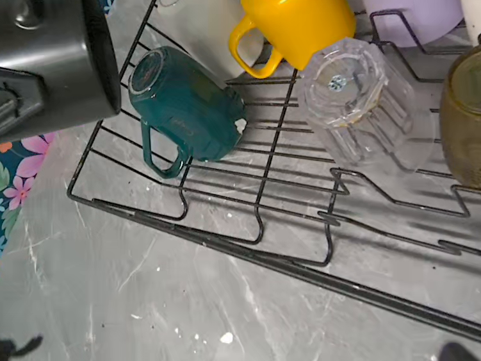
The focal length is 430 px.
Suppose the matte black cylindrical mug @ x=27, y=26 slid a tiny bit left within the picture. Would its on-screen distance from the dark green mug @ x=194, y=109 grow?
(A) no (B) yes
(B) yes
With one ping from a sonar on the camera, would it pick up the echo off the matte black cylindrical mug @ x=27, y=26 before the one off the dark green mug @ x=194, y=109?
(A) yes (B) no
(A) yes
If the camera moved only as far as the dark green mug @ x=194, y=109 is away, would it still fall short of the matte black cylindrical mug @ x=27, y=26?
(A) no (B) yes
(A) no
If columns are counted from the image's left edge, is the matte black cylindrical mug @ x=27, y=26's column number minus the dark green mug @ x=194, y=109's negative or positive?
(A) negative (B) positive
(A) negative
